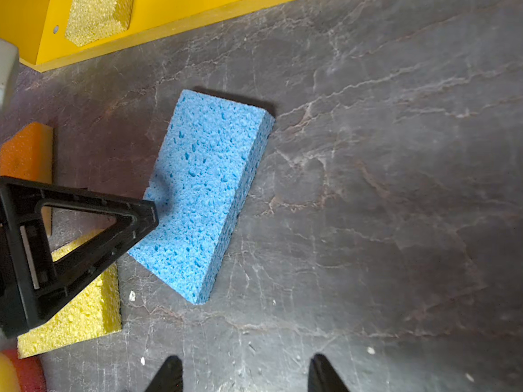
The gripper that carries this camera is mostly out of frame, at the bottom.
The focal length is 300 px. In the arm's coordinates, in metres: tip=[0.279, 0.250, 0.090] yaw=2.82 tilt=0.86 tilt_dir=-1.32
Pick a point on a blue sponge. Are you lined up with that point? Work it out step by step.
Blue sponge: pixel (214, 144)
Spot straight below the gripper: (320, 336)
Error right in the picture ~ -0.059 m
Error up in the picture ~ 0.107 m
Picture right, in the arm's axes = (cos(yaw), sin(yaw)) = (cos(2.82), sin(2.82)) = (-0.949, 0.316)
Picture up, in the arm's axes = (-sin(yaw), cos(yaw)) = (-0.316, -0.949)
Move = error right * picture right + error up * picture up = -0.059 * (-0.949, 0.316) + 0.107 * (-0.316, -0.949) = (0.022, -0.120) m
Goal = tip + move = (0.279, 0.250) + (0.022, -0.120) = (0.301, 0.130) m
Length of the move = sqrt(0.022**2 + (-0.120)**2) = 0.122 m
Lined up (within 0.02 m)? 0.122 >= 0.02, so no
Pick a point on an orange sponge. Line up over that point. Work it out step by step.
Orange sponge: pixel (27, 152)
Spot straight below the gripper: (320, 336)
Error right in the picture ~ -0.289 m
Error up in the picture ~ 0.143 m
Picture right, in the arm's axes = (cos(yaw), sin(yaw)) = (cos(2.82), sin(2.82)) = (-0.949, 0.316)
Picture up, in the arm's axes = (-sin(yaw), cos(yaw)) = (-0.316, -0.949)
Move = error right * picture right + error up * picture up = -0.289 * (-0.949, 0.316) + 0.143 * (-0.316, -0.949) = (0.229, -0.227) m
Goal = tip + move = (0.279, 0.250) + (0.229, -0.227) = (0.508, 0.023) m
Length of the move = sqrt(0.229**2 + (-0.227)**2) = 0.322 m
Lined up before moving (within 0.02 m)? 0.322 >= 0.02, so no
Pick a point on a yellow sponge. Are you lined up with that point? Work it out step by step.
Yellow sponge: pixel (87, 319)
Spot straight below the gripper: (320, 336)
Error right in the picture ~ -0.172 m
Error up in the picture ~ -0.003 m
Picture right, in the arm's axes = (cos(yaw), sin(yaw)) = (cos(2.82), sin(2.82)) = (-0.949, 0.316)
Picture up, in the arm's axes = (-sin(yaw), cos(yaw)) = (-0.316, -0.949)
Move = error right * picture right + error up * picture up = -0.172 * (-0.949, 0.316) + (-0.003) * (-0.316, -0.949) = (0.164, -0.052) m
Goal = tip + move = (0.279, 0.250) + (0.164, -0.052) = (0.443, 0.198) m
Length of the move = sqrt(0.164**2 + (-0.052)**2) = 0.172 m
Lined up (within 0.02 m)? 0.172 >= 0.02, so no
